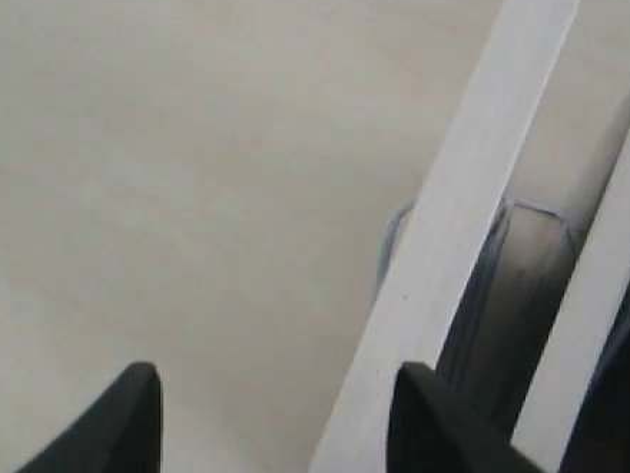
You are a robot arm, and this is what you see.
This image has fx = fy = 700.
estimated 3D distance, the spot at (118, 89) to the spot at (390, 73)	172 mm.
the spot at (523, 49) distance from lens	171 mm.
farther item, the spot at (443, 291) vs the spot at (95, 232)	The spot at (95, 232).
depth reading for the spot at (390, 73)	426 mm.
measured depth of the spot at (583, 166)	391 mm.
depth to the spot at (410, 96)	418 mm.
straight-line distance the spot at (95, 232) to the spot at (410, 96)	202 mm.
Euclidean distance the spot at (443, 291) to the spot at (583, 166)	271 mm.
